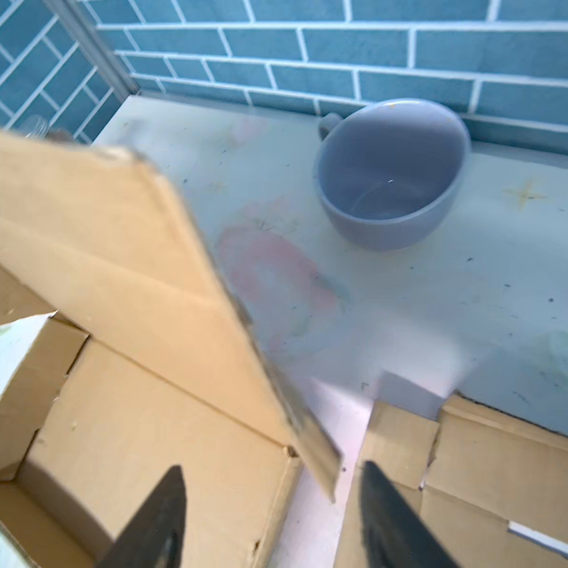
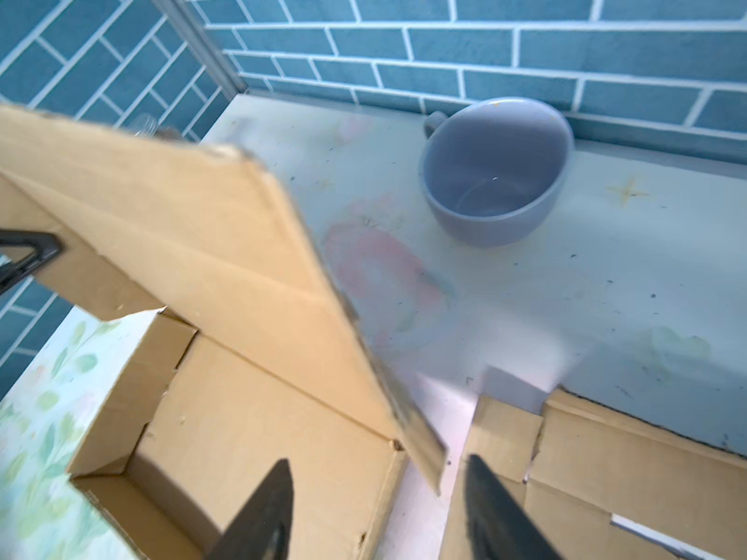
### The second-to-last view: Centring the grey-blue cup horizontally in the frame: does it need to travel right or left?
Left.

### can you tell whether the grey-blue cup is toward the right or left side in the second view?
Right.

